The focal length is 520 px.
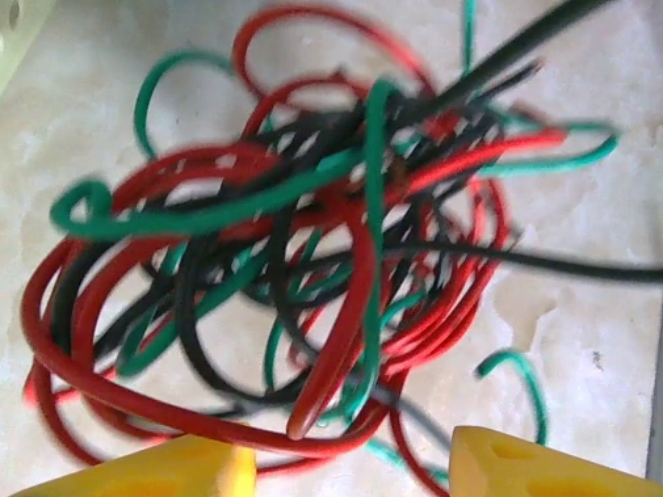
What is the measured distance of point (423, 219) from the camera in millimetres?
113

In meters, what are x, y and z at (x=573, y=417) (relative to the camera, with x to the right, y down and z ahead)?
(0.099, 0.070, 0.206)

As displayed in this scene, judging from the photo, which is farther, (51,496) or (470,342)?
(470,342)

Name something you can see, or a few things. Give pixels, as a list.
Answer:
- knot [305,272]

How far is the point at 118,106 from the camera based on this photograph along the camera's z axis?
19.6 cm

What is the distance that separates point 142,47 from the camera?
0.21 m

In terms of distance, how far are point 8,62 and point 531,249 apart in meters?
0.21

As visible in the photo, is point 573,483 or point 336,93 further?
point 336,93

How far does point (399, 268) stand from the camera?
11.8cm

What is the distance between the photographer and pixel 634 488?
65mm

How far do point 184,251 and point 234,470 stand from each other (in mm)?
36

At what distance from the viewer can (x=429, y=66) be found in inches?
9.90

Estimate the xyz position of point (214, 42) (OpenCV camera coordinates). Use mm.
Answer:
(-49, -86, 219)

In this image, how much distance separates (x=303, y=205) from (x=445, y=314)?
54 millimetres

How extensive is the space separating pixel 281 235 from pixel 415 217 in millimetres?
34

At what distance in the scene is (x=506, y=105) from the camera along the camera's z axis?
0.845ft

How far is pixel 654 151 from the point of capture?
0.918 ft

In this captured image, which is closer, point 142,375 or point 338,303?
point 142,375
